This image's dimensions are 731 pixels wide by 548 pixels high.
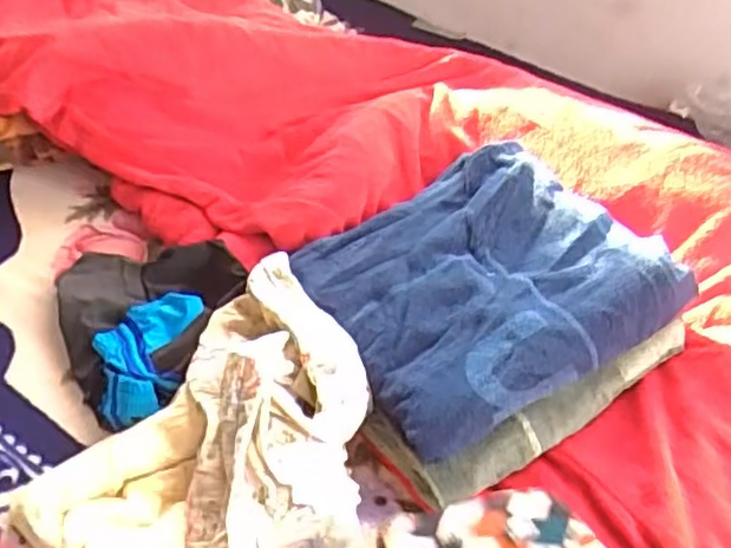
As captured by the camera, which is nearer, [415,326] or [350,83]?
[415,326]

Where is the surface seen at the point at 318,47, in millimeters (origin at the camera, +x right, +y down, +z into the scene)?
(-66, -316, 1044)

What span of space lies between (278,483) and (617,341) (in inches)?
14.07

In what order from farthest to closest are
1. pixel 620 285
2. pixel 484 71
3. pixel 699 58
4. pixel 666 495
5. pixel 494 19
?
pixel 494 19 > pixel 699 58 > pixel 484 71 > pixel 620 285 > pixel 666 495

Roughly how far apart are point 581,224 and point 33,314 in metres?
0.70

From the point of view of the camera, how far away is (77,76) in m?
1.05

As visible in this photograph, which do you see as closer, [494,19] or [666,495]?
[666,495]

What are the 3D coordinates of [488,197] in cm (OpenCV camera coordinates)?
(14.2, -8.8, 86.3)

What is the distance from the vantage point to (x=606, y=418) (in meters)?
0.74

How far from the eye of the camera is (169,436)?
2.556ft

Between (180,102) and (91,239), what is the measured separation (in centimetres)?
24.1

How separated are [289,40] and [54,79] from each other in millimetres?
336

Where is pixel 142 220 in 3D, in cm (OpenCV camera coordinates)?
(-32.9, -7.9, 110.0)

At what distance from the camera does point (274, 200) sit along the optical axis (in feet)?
3.22

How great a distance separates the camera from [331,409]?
73.6 centimetres

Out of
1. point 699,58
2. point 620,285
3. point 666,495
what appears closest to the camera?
point 666,495

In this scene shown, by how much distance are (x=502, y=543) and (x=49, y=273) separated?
780 mm

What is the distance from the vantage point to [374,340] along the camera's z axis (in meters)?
0.80

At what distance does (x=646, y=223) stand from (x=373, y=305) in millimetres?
317

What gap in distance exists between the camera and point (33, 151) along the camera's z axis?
1.17 meters

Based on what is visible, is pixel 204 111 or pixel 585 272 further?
pixel 204 111

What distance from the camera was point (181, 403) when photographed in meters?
0.80

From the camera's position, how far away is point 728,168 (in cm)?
84.3
